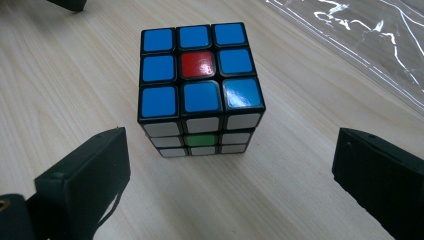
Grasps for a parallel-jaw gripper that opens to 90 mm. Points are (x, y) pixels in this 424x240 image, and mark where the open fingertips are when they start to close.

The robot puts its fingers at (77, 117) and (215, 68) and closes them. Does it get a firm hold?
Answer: No

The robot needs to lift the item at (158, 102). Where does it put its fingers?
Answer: [[133, 105], [264, 93]]

